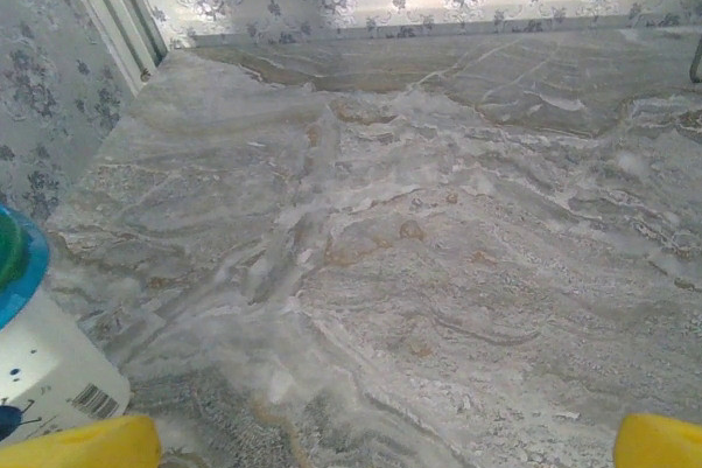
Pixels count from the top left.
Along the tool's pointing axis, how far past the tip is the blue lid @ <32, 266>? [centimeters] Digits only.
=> 5.6
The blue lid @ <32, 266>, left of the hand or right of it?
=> left
